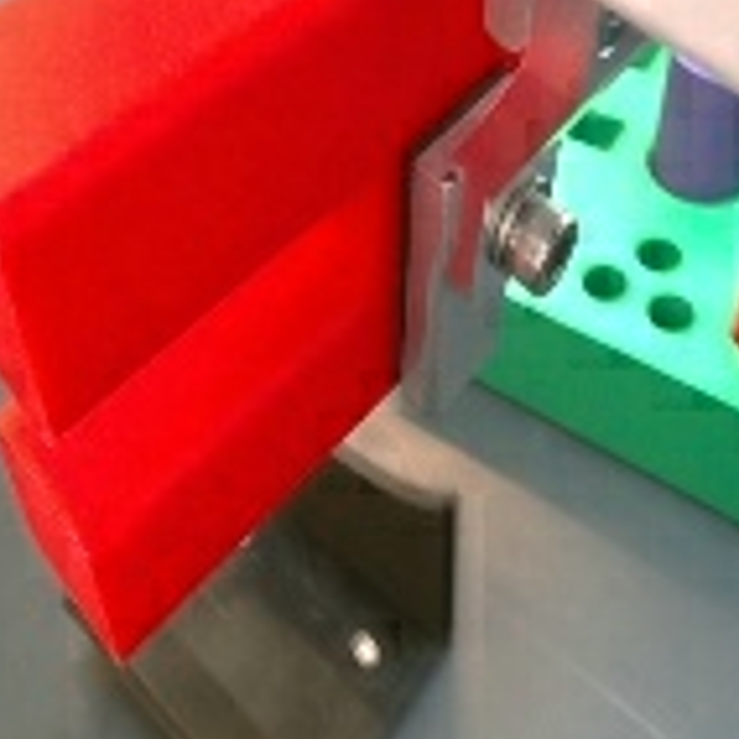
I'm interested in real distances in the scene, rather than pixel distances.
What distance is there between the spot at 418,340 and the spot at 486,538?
25.0 cm
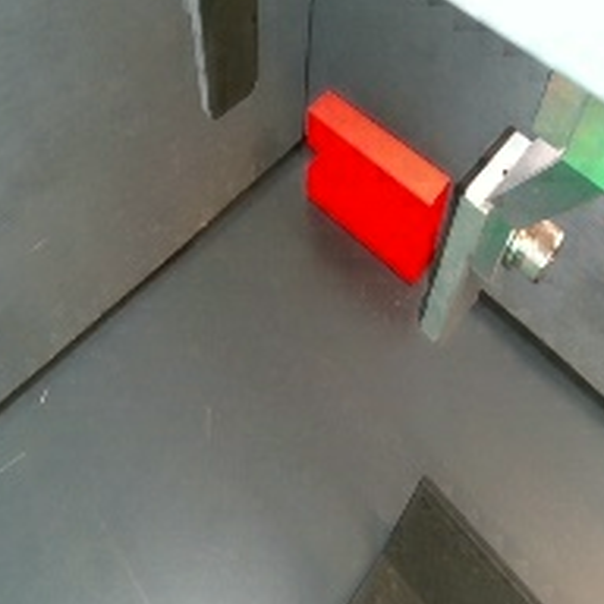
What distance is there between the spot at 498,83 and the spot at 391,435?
19.1 cm
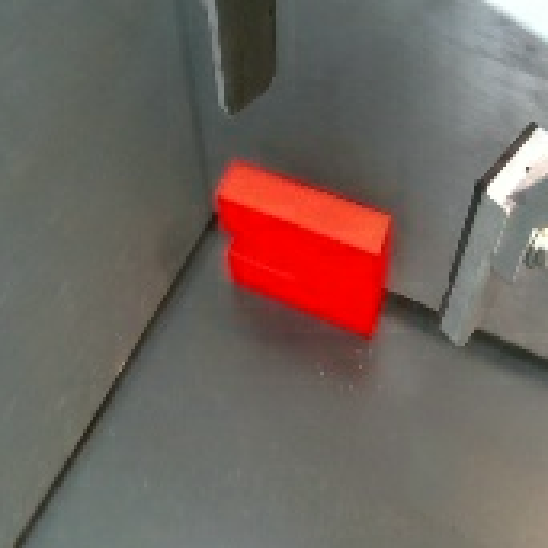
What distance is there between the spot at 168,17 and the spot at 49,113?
10.4 cm
